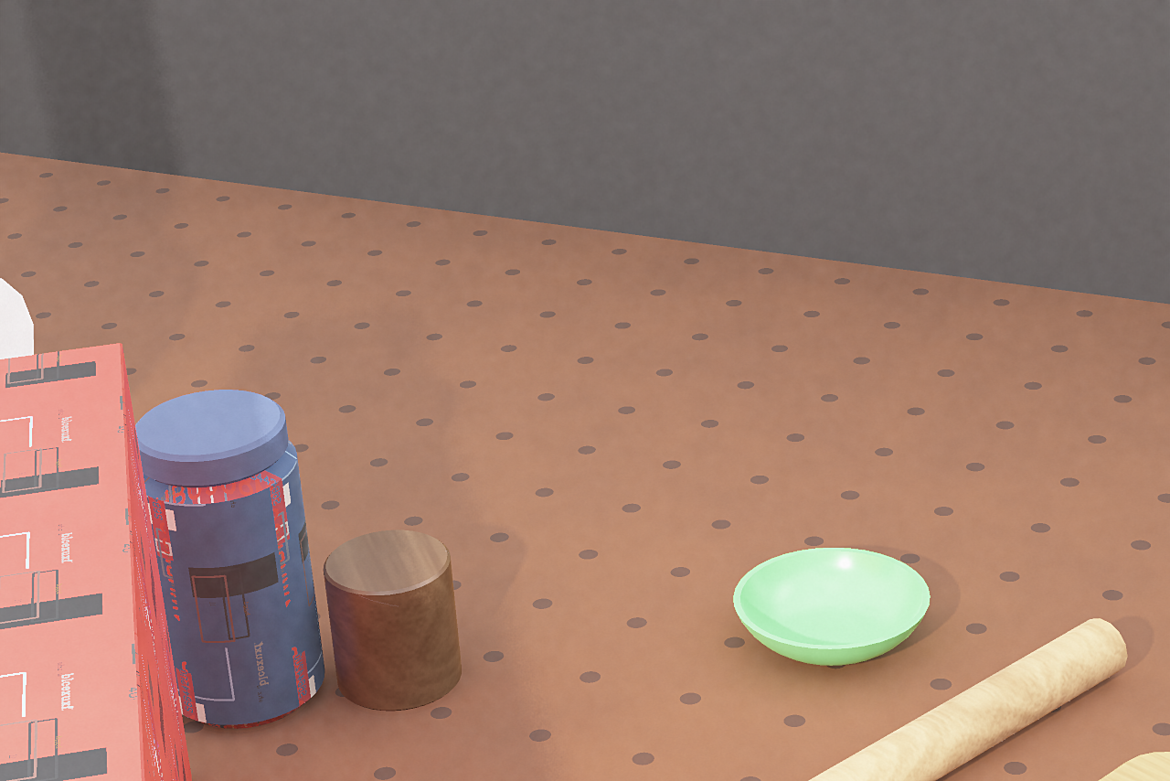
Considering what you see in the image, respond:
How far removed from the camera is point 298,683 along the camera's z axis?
107.0 cm

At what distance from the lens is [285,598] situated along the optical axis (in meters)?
1.051

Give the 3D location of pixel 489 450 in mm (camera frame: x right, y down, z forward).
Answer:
(-49, 31, 1290)

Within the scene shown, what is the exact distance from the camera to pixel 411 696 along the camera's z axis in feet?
3.522

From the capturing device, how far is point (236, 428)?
1.032m

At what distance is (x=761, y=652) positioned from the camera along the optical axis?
110.0 cm

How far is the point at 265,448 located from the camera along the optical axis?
3.359ft

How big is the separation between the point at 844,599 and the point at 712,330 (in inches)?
12.17

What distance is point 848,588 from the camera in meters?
1.128

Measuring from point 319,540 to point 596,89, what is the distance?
1.334ft

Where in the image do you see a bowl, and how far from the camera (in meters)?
[832, 604], 1.124 meters

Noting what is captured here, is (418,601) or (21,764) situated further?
(418,601)

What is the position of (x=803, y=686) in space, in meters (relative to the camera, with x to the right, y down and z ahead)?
(0.094, 0.127, 1.074)

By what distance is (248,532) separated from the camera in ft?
3.371

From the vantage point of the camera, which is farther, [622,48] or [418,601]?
[622,48]

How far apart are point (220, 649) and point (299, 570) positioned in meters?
0.046

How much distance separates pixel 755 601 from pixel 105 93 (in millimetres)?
749

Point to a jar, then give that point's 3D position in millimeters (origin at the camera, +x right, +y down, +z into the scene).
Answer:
[232, 556], at (-145, 68, 1029)
